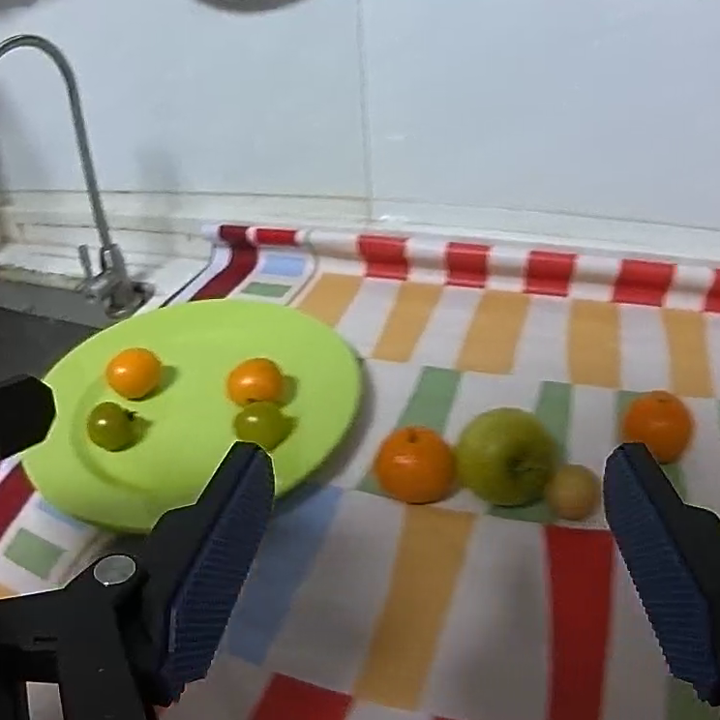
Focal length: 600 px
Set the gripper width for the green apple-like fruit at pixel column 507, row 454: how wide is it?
Roughly 1.9 inches.
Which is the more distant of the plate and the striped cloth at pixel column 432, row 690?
The plate.
